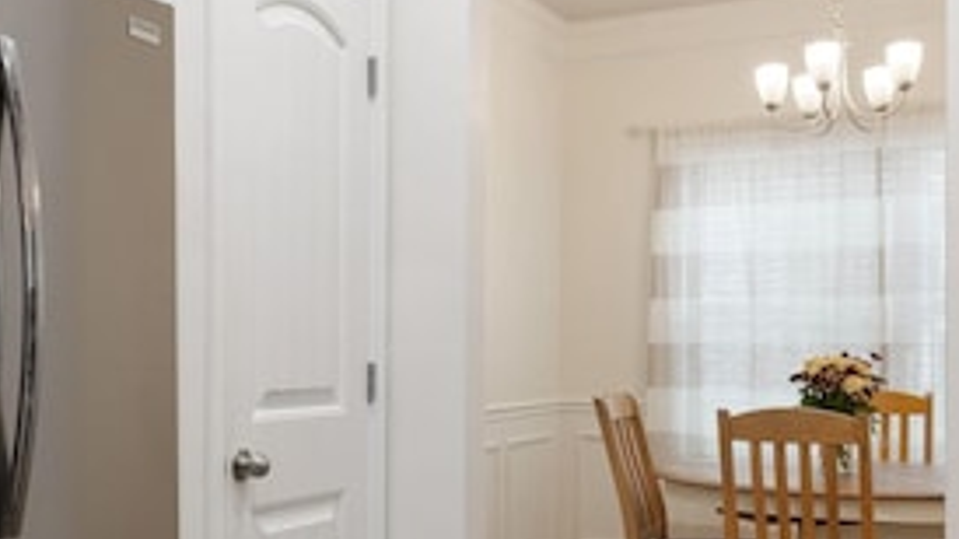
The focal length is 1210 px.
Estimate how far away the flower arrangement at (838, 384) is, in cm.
389.1
